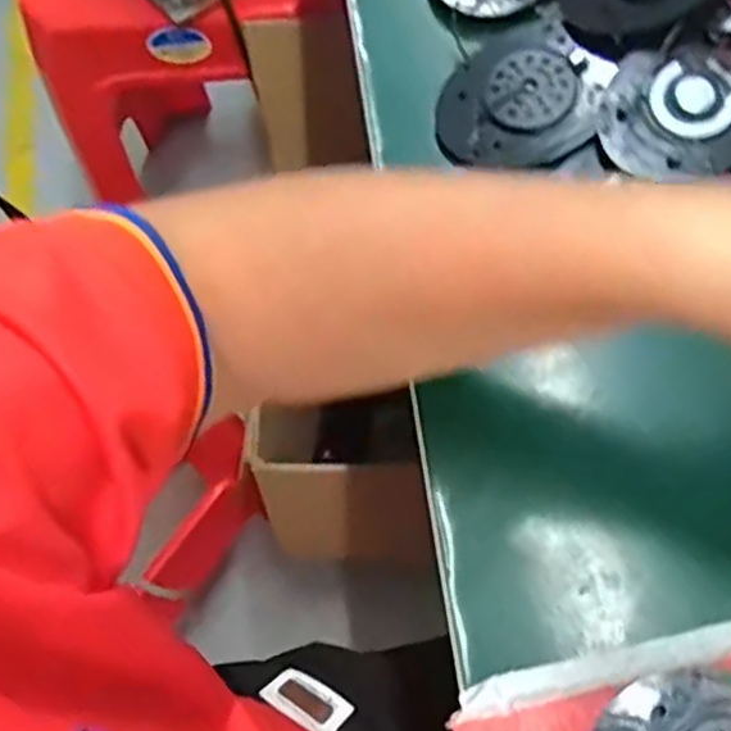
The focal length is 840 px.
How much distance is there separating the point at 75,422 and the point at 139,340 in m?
0.030

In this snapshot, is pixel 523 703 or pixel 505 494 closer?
pixel 523 703

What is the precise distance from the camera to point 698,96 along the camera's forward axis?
361 millimetres

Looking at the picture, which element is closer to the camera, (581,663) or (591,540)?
(581,663)

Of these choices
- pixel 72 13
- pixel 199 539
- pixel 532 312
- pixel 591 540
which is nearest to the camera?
pixel 532 312

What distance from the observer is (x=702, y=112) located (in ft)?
1.183

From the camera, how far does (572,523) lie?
17.12 inches

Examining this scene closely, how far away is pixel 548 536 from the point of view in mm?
439

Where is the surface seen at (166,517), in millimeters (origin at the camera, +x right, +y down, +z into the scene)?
(-209, 165, 914)

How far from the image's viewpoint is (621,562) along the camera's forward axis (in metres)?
0.425

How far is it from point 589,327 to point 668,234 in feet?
0.122

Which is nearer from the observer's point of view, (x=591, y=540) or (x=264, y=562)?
(x=591, y=540)

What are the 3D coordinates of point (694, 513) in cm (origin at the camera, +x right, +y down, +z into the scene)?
(16.9, 7.6, 41.0)

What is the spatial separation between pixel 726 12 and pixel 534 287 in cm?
21.0

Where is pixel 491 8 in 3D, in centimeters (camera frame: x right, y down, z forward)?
(6.1, -16.6, 41.5)

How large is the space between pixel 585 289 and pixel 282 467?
59.1cm

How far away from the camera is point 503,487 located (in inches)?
17.38

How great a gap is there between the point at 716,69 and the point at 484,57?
10.2 cm

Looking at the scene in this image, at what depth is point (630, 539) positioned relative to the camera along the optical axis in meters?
0.424

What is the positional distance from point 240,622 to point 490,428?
683 millimetres

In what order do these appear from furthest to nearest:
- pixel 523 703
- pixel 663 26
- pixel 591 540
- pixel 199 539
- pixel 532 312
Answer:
1. pixel 199 539
2. pixel 591 540
3. pixel 663 26
4. pixel 523 703
5. pixel 532 312

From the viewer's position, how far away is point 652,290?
221mm

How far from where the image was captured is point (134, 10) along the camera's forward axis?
872 millimetres
